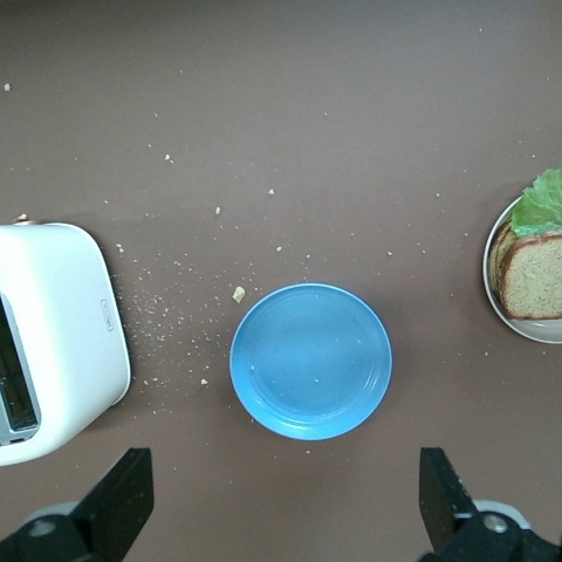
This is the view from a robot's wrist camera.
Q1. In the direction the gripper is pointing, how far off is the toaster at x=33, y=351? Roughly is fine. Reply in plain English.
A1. Counting only the direction the gripper points, the toaster at x=33, y=351 is ahead of the jaw tips by 238 millimetres.

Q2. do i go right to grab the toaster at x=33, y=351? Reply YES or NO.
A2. NO

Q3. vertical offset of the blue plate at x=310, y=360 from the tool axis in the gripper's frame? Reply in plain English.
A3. For the arm to point straight at the blue plate at x=310, y=360, its up/down shift in the gripper's own frame is 67 millimetres down.

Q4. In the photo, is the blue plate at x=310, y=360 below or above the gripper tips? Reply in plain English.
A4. In the photo, the blue plate at x=310, y=360 is above the gripper tips.

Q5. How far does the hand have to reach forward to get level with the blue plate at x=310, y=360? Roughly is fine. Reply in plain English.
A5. Depth-wise, along the approach, the blue plate at x=310, y=360 lies in front of the fingers by 404 millimetres.

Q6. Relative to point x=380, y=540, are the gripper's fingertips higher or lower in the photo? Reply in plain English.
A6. In the photo, the gripper's fingertips appear higher than point x=380, y=540.

